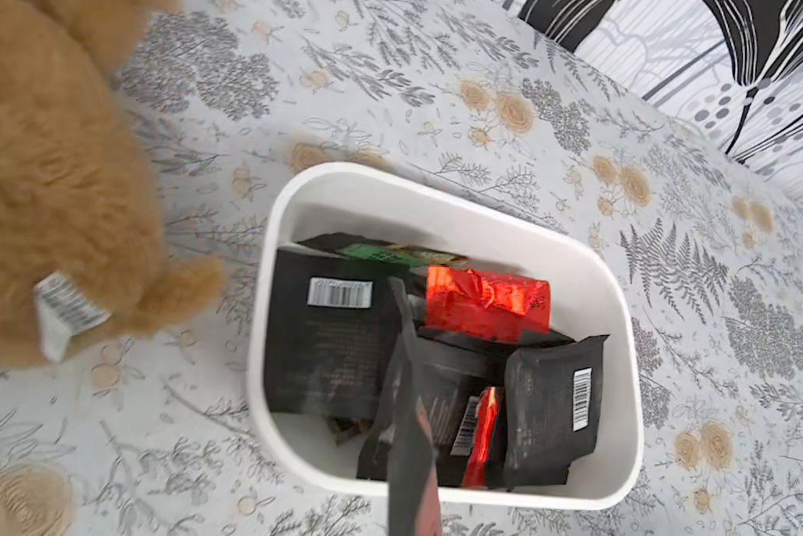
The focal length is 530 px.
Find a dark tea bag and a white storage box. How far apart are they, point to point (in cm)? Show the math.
Dark tea bag: pixel (553, 379), depth ≈ 31.1 cm
White storage box: pixel (339, 196), depth ≈ 29.8 cm
Gap across the image ≈ 15.8 cm
Depth gap = 31.1 − 29.8 = 1.3 cm
Straight-line distance = √(gap across the image² + depth gap²) = √(15.8² + 1.3²) = 15.9 cm
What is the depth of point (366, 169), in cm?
28.8
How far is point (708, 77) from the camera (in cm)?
55.0
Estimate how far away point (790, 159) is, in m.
0.628
